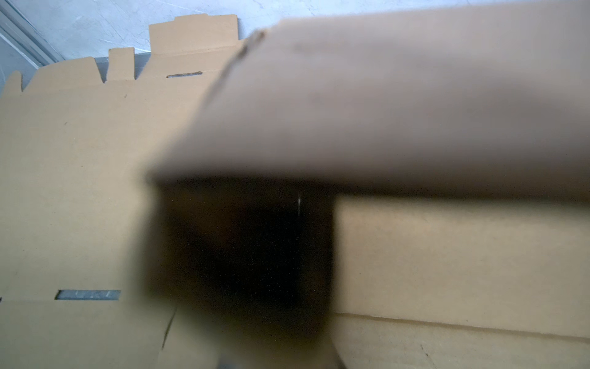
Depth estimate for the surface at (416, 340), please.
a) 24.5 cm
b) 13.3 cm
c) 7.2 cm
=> b)
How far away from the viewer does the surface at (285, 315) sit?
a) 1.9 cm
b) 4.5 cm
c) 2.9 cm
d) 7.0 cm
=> d)
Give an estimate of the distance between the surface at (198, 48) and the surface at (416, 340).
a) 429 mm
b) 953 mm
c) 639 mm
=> a)
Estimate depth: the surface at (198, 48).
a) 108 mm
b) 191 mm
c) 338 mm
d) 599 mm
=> c)
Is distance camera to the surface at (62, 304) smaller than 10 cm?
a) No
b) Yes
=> a)
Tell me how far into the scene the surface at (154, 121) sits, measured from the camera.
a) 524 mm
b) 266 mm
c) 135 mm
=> b)
